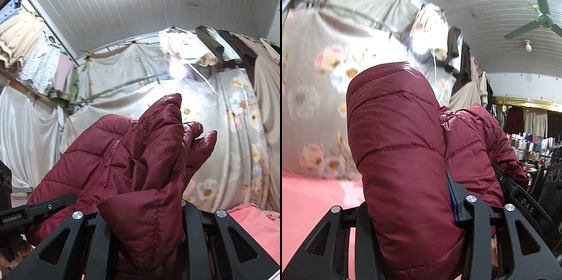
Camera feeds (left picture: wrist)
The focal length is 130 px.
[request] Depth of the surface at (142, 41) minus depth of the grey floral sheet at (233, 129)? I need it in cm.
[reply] About 46.7 cm
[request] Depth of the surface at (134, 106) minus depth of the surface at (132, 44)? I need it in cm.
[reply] About -30.7 cm
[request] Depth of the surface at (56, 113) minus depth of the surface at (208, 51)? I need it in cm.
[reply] About 30.0 cm
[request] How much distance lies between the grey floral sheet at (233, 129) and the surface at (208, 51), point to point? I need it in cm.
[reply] About 66.5 cm
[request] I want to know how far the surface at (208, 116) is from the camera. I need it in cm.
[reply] About 89.4 cm
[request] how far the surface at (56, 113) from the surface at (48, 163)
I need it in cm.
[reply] About 48.9 cm
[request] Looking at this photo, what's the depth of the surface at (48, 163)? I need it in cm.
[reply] About 91.6 cm
